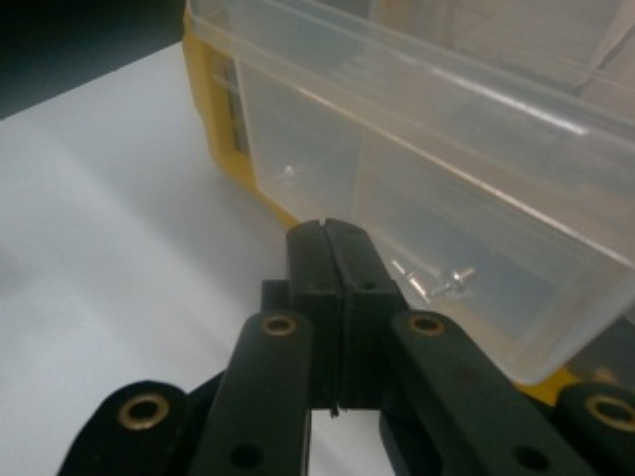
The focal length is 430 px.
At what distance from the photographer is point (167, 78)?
43.7 cm

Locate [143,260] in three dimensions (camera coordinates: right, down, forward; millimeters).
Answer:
(-120, 16, 290)

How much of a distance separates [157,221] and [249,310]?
0.106 meters

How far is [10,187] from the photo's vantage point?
33.1 centimetres

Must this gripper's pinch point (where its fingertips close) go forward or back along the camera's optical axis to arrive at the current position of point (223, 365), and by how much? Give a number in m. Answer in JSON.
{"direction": "forward", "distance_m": 0.133}

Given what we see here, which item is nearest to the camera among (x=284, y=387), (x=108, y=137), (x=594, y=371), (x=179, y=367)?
(x=284, y=387)

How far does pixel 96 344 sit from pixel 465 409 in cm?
24.9

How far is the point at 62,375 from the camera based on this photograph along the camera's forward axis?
23.6 centimetres

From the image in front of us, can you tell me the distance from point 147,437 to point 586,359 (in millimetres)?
219

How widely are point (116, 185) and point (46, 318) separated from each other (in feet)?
0.397

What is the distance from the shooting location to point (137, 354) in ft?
0.812

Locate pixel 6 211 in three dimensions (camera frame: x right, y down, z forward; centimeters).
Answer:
(-24.1, -2.1, 31.4)

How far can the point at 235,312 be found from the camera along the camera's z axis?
10.53 inches

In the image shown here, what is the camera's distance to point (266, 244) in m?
0.301

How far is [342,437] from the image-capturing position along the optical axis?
8.77 inches

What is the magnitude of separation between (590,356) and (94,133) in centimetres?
39.8

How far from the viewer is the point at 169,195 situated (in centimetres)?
33.0

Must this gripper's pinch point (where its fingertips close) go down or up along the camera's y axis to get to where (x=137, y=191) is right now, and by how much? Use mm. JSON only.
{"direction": "up", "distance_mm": 43}

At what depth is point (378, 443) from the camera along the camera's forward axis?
222 millimetres

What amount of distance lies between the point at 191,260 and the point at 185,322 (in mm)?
47

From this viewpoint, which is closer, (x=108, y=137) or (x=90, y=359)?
(x=90, y=359)

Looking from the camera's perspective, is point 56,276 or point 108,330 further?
point 56,276

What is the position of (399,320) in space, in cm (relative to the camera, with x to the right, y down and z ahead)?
(1.5, 1.5, 7.8)

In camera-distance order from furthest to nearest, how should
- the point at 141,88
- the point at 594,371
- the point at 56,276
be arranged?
the point at 141,88 > the point at 56,276 > the point at 594,371

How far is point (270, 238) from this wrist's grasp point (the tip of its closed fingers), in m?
0.195

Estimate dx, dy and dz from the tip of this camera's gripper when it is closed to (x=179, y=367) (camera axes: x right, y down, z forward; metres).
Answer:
(-0.080, 0.069, 0.131)

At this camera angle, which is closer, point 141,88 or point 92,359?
point 92,359
